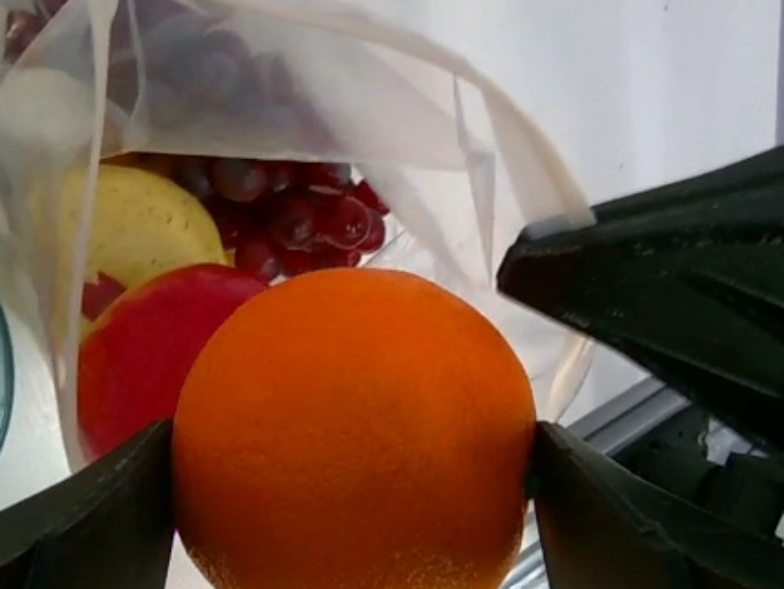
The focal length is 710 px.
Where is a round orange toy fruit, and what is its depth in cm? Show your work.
Pixel: (354, 423)
Edge pixels: (173, 440), (523, 479)
Size in the image = √((523 − 173)² + (479 − 440)²) = 352 px
Actual size ≈ 6.2 cm
Depth = focal length × actual size / size in the image = 710 × 6.2 / 352 = 12.5 cm
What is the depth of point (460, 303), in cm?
13.6
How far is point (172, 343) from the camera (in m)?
0.180
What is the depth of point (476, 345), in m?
0.127
